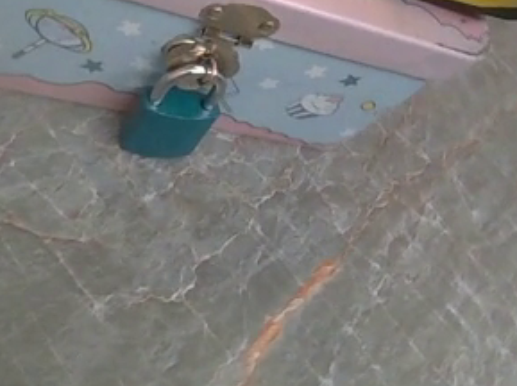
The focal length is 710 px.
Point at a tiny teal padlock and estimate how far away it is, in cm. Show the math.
Location: (172, 118)
Edges: (141, 91), (207, 131)
Span in pixels = √((207 - 141)² + (131 - 91)²) = 77 px
Actual span ≈ 2.5 cm
Distance = focal length · actual span / span in pixels = 710 · 2.5 / 77 = 23.1 cm
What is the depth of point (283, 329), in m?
0.224
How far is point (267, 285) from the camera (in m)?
0.229
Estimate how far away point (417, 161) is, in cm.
29.1
